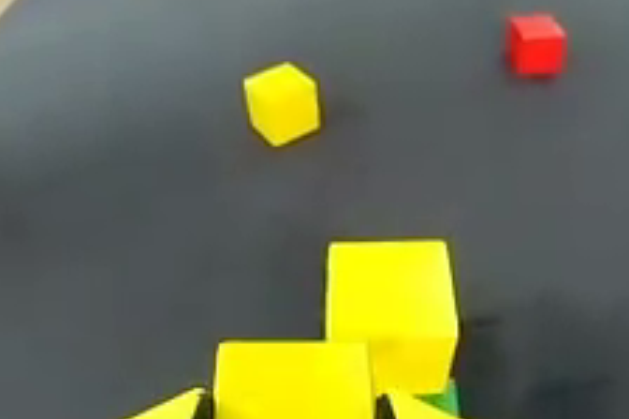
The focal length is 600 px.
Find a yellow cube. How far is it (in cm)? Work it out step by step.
Location: (388, 285)
Edge pixels: (327, 316), (456, 316)
Apparent span = 456 − 327 = 129 px
Actual span ≈ 3.0 cm
Distance from the camera = focal length × actual span ÷ apparent span = 600 × 3.0 ÷ 129 = 14.0 cm
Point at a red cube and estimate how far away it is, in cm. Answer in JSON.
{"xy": [537, 40], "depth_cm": 34.9}
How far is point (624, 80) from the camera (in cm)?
35.5
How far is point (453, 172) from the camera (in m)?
0.300
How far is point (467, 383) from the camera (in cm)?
20.9
